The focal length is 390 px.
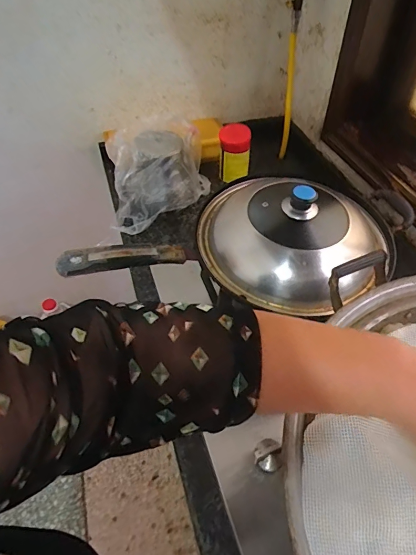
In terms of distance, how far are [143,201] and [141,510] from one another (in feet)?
3.026

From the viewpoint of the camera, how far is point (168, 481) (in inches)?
49.15

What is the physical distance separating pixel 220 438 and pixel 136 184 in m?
0.514

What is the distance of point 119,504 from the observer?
47.52 inches

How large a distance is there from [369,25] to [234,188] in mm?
463

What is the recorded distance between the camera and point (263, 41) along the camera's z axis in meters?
0.963

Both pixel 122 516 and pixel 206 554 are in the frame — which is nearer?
pixel 206 554

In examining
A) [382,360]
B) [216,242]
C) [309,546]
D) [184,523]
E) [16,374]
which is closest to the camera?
[16,374]

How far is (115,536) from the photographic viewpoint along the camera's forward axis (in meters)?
1.149

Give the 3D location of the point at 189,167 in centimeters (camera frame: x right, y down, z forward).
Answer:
(-4.0, -25.0, 85.8)

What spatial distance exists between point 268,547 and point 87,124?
1.087 meters

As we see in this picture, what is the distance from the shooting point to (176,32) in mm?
880

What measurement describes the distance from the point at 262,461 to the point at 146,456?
88.9 cm

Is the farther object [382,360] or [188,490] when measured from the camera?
[188,490]

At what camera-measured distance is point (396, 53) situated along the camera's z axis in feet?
2.568

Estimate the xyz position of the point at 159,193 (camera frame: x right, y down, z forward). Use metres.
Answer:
(-0.098, -0.175, 0.792)

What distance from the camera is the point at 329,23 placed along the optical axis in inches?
33.63

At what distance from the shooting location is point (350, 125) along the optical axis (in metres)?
0.888

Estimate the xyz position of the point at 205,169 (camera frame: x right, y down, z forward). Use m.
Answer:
(-0.007, -0.282, 0.986)

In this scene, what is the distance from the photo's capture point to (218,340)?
244 mm

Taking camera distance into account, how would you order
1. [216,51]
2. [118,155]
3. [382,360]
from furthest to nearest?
1. [216,51]
2. [118,155]
3. [382,360]

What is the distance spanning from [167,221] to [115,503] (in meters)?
0.877
